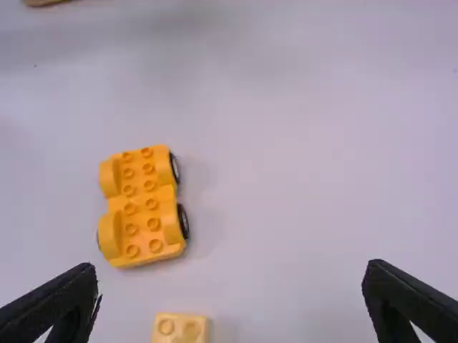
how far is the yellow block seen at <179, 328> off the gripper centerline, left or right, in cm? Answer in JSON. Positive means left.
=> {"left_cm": 3.1}
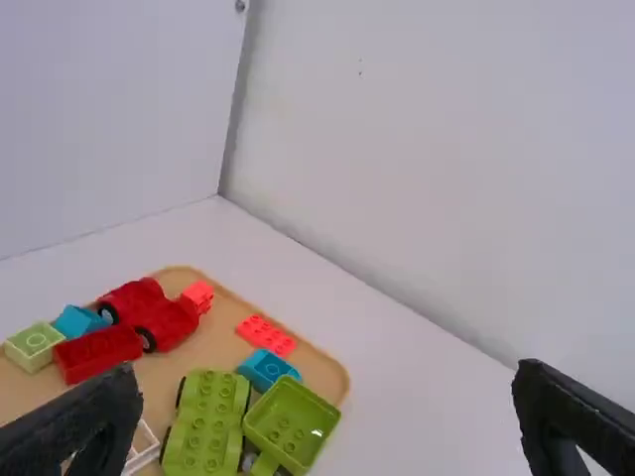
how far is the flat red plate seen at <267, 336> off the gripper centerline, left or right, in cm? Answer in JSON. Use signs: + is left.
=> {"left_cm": 6.7}
